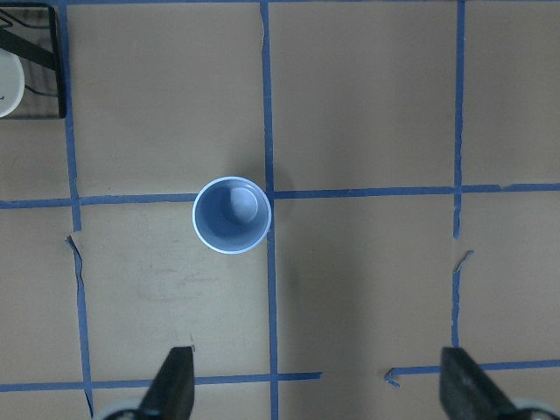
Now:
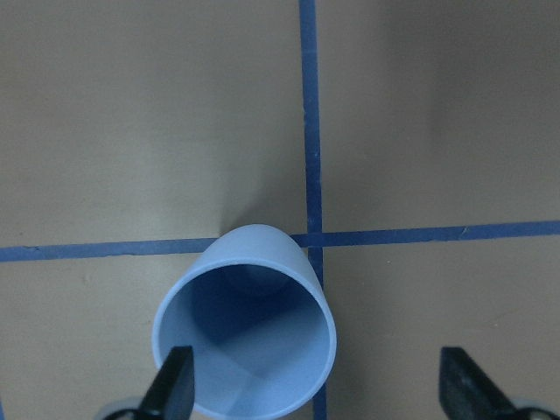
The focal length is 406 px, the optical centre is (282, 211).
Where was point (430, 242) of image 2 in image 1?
[330, 198]
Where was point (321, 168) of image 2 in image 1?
[272, 156]
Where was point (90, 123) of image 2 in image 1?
[153, 130]
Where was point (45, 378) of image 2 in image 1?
[112, 275]
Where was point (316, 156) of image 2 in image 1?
[270, 150]
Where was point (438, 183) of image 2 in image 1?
[333, 166]
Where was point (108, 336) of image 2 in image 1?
[152, 249]
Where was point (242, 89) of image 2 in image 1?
[232, 115]
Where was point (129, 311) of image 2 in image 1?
[165, 234]
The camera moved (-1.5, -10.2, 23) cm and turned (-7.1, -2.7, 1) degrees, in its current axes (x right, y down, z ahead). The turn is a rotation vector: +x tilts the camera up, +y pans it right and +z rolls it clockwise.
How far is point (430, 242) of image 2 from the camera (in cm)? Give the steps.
Match in image 1: (330, 198)
Lens distortion: small
Without the rotation = (330, 198) rotated by (7.1, 2.7, -1) degrees = (350, 146)
Parallax in y = 146 - 242 = -96 px
Pixels from centre = 146 - 211 = -65 px
Depth = (focal length · move down - pixels from centre · move ahead) / parallax = (406 · (-10.2) - (-65) · 23) / (-96) = (-4141.2 - (-1495)) / (-96) = -2646.2 / (-96) = 27.6 cm
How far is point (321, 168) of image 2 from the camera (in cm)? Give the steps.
Match in image 1: (272, 156)
Lens distortion: small
Without the rotation = (272, 156) rotated by (7.1, 2.7, -1) degrees = (290, 104)
Parallax in y = 104 - 168 = -64 px
Pixels from centre = 104 - 211 = -107 px
Depth = (focal length · move down - pixels from centre · move ahead) / parallax = (406 · (-10.2) - (-107) · 23) / (-64) = (-4141.2 - (-2461)) / (-64) = -1680.2 / (-64) = 26.3 cm
